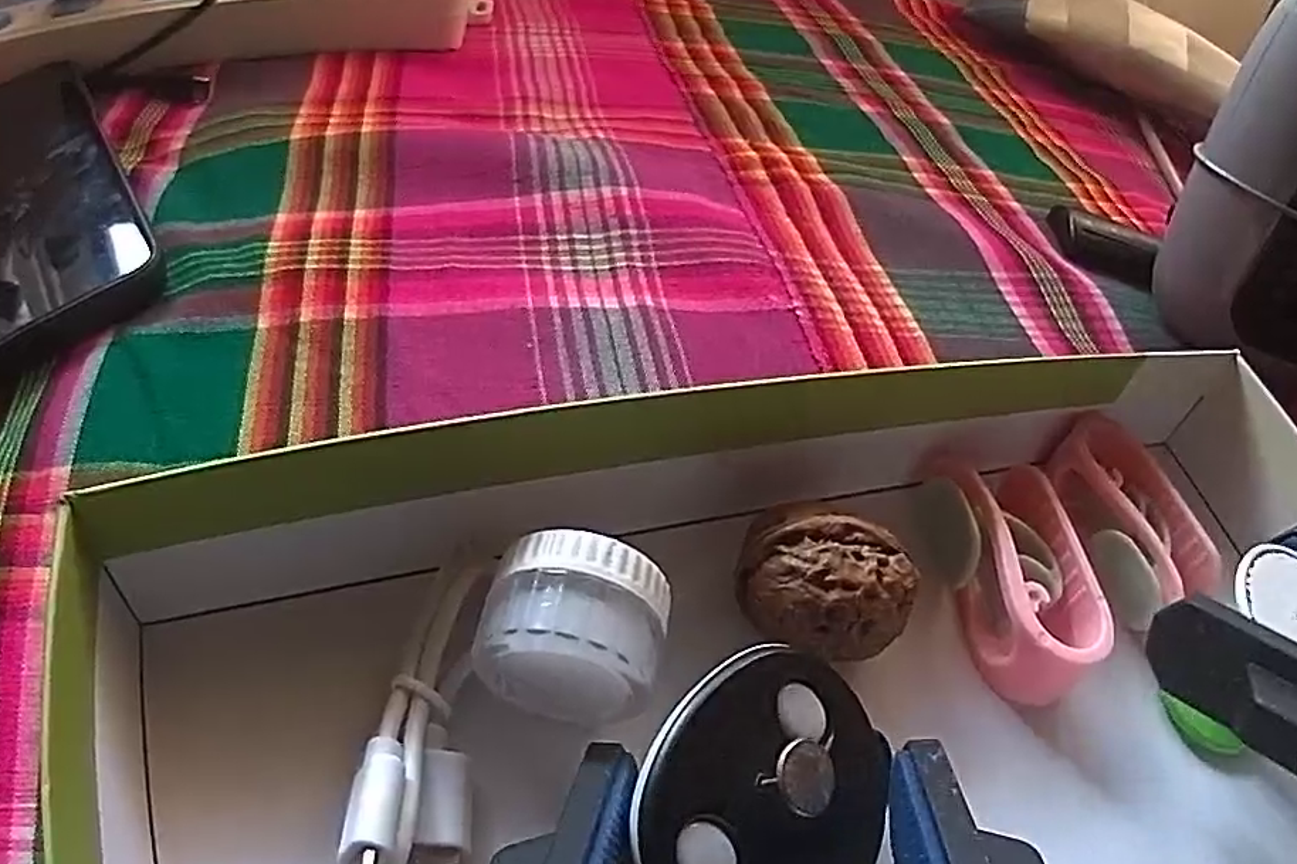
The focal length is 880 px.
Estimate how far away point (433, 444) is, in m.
0.120
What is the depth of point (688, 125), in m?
0.254
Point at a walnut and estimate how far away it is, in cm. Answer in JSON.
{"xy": [828, 583], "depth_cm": 13.4}
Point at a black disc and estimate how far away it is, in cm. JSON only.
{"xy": [764, 810], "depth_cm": 11.4}
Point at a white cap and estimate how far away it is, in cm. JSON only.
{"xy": [591, 559], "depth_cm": 11.9}
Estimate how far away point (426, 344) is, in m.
0.171
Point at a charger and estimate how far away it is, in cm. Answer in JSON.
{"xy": [196, 9], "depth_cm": 20.6}
